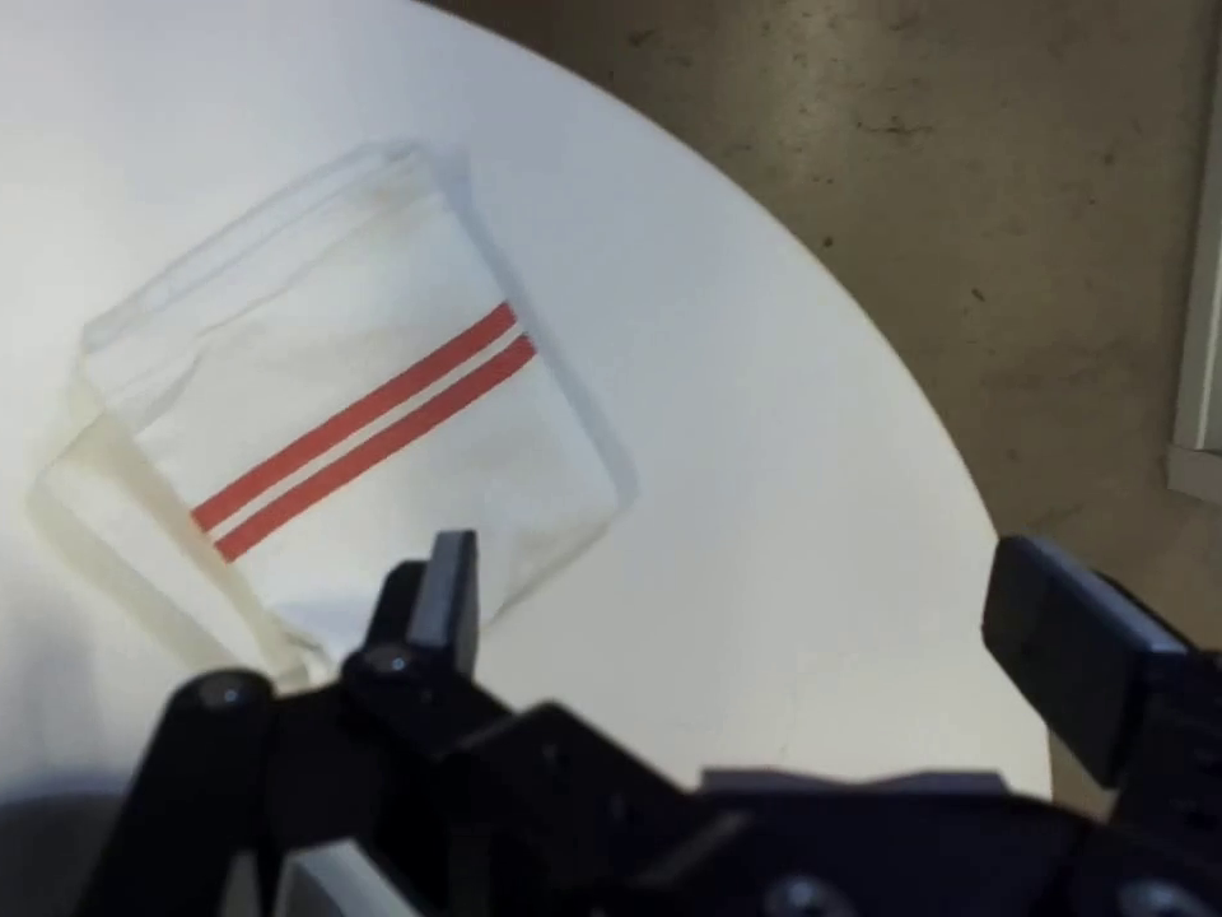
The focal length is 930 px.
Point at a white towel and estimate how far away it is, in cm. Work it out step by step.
Position in the image: (329, 418)
Edges: (96, 578), (519, 324)
Size in the image = sqrt((519 - 96)**2 + (578 - 324)**2) = 493 px
True size ~ 19.2 cm
Depth = focal length * true size / size in the image = 930 * 19.2 / 493 = 36.2 cm
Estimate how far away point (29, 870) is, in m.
0.330
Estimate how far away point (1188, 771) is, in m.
0.092
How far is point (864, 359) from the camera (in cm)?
40.6
